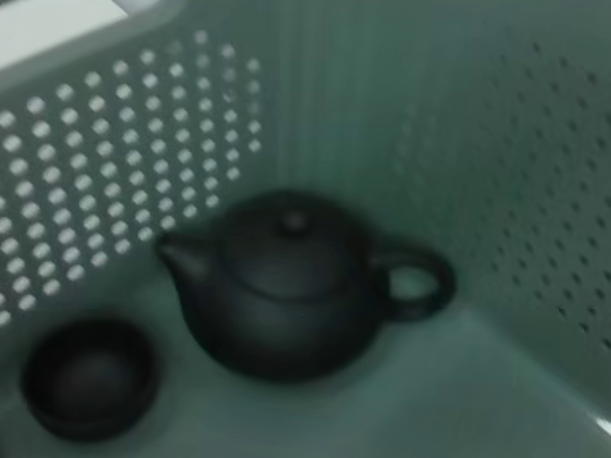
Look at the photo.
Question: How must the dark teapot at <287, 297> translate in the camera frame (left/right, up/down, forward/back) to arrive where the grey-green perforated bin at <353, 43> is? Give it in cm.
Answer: right 2.4 cm, up 9.1 cm, back 0.9 cm

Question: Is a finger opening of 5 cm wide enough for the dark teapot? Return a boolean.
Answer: false

